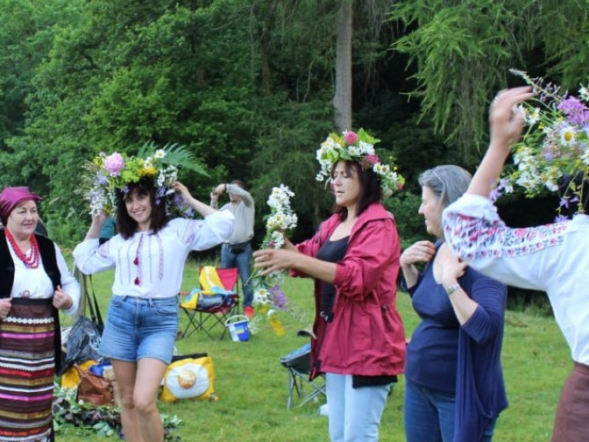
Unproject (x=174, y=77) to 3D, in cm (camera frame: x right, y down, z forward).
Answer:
(-322, -386, 2438)

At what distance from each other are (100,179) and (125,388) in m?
1.23

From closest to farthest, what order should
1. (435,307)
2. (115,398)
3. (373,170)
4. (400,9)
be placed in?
(435,307)
(373,170)
(115,398)
(400,9)

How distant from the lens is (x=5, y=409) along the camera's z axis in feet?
16.5

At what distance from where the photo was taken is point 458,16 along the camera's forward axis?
1405 centimetres

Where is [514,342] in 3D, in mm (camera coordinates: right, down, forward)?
(2597, 1432, 10723)

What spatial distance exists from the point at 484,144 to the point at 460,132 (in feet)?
8.96

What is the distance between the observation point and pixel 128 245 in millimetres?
5163

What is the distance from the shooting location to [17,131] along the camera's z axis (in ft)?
118

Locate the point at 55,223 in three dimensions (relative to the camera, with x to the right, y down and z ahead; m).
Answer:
(-6.53, 0.06, 24.59)

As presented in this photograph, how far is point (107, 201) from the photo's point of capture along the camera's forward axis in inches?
212

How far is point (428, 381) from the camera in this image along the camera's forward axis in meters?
3.70

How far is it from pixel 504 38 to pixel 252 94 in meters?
11.9

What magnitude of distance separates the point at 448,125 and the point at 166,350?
43.6 ft

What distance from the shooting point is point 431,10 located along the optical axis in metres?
15.0

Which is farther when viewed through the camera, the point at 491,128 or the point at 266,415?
the point at 266,415

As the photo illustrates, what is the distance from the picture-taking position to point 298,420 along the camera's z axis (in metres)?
7.05

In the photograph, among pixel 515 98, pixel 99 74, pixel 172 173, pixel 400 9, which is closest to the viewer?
pixel 515 98

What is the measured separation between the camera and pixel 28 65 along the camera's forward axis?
36458 millimetres

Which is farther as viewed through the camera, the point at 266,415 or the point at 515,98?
the point at 266,415

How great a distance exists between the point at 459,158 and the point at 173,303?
19.3m

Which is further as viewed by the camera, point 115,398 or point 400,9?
point 400,9

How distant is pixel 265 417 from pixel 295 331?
398 centimetres
